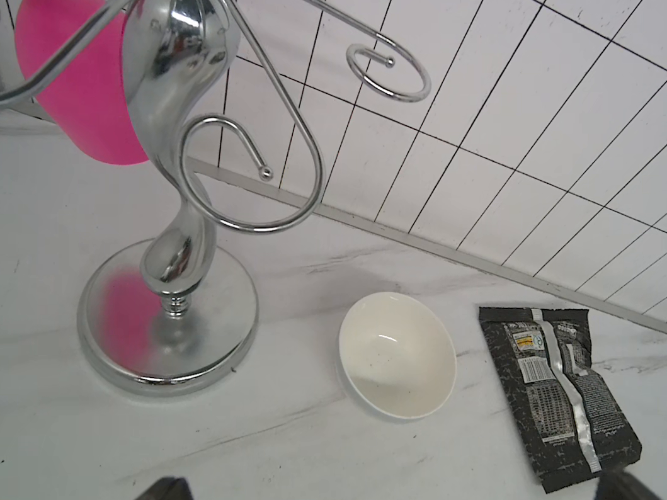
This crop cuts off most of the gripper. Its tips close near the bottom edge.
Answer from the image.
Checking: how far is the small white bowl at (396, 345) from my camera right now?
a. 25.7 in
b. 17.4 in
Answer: b. 17.4 in
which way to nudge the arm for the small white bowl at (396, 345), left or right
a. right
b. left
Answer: a. right
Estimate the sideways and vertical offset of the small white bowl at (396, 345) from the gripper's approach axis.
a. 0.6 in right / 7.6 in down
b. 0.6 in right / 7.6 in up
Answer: a. 0.6 in right / 7.6 in down
